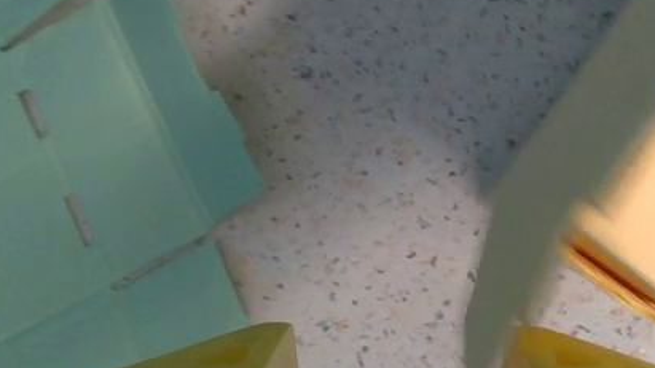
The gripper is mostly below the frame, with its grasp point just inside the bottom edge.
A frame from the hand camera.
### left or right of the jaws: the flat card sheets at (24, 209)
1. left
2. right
1. left

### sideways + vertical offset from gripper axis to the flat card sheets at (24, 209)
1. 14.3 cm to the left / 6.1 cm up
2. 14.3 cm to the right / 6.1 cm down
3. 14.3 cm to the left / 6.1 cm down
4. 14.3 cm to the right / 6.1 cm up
3. 14.3 cm to the left / 6.1 cm down

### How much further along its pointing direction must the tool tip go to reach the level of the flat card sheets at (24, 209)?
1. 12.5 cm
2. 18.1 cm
1. 12.5 cm

